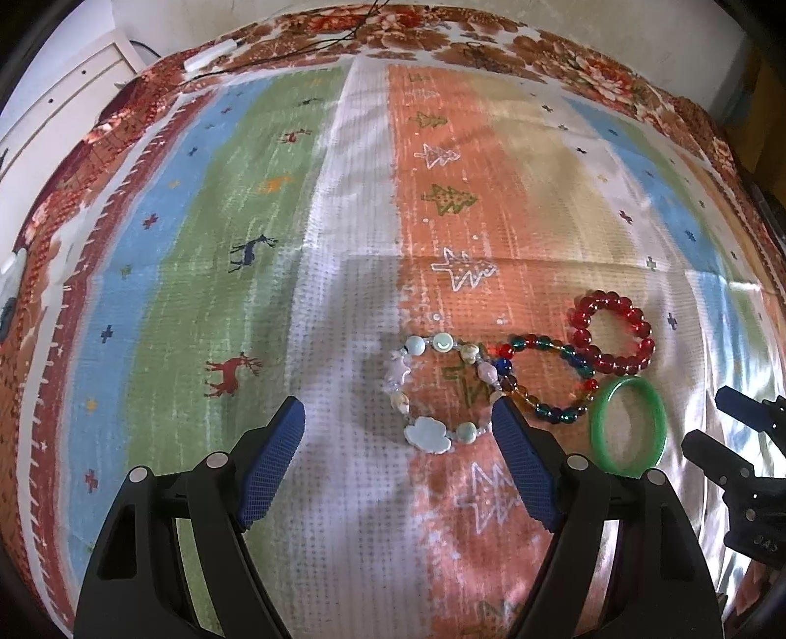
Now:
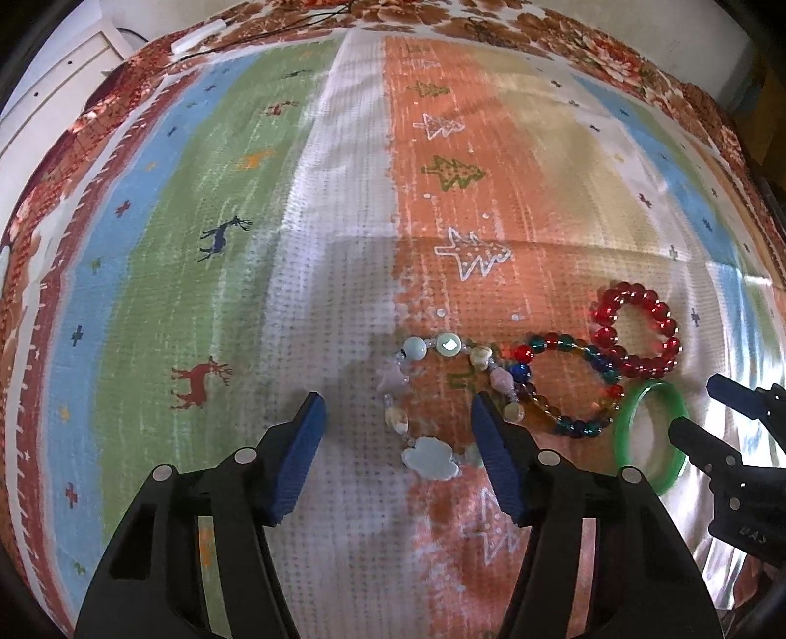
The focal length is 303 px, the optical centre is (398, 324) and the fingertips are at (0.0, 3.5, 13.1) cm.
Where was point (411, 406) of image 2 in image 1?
[412, 393]
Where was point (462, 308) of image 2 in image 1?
[453, 314]
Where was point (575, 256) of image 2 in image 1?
[554, 270]
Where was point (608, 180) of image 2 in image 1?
[589, 200]
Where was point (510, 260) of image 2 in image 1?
[496, 274]
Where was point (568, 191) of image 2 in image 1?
[550, 213]
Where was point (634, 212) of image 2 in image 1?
[613, 228]
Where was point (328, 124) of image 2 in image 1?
[340, 153]
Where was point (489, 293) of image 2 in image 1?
[477, 302]
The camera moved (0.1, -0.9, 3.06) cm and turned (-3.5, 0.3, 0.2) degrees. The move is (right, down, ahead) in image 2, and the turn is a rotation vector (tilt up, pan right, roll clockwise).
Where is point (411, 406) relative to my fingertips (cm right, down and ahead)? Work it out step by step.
Same point in image 1: (412, 393)
Lens distortion: small
With the camera's turn undone = (412, 393) rotated by (3.5, -0.3, -0.2) degrees = (410, 374)
Disparity in y = 374 − 406 = -32 px
Pixels from centre = 374 − 324 = 50 px
Depth = (focal length × move down − pixels from centre × move ahead) ÷ disparity = (303 × (-0.9) − 50 × 3.06) ÷ (-32) = (-272.7 − 153) ÷ (-32) = -425.7 ÷ (-32) = 13.3 cm
Right of the camera = (x − centre x) × depth ÷ focal length = (411 − 398) × 13.3 ÷ 303 = 0.6 cm
Down from the camera = (y − centre y) × depth ÷ focal length = (406 − 324) × 13.3 ÷ 303 = 3.6 cm
From the fingertips = (right, down, depth) − fingertips = (0.6, 3.6, 13.3) − (0.0, 3.5, 13.1) = (0.6, 0.1, 0.2) cm
Between the fingers? yes
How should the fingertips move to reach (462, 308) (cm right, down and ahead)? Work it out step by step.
Same point in image 1: (453, 314)
Lens distortion: small
With the camera's turn undone = (453, 314) rotated by (3.5, -0.3, -0.2) degrees = (452, 295)
Disparity in y = 295 − 308 = -13 px
Pixels from centre = 295 − 324 = -29 px
Depth = (focal length × move down − pixels from centre × move ahead) ÷ disparity = (303 × (-0.9) − (-29) × 3.06) ÷ (-13) = (-272.7 − (-88.74)) ÷ (-13) = -183.96 ÷ (-13) = 14.2 cm
Right of the camera = (x − centre x) × depth ÷ focal length = (462 − 398) × 14.2 ÷ 303 = 3.0 cm
Down from the camera = (y − centre y) × depth ÷ focal length = (308 − 324) × 14.2 ÷ 303 = -0.7 cm
From the fingertips = (right, down, depth) − fingertips = (3.0, -0.7, 14.2) − (0.0, 3.5, 13.1) = (3.0, -4.2, 1.1) cm
Between the fingers? no
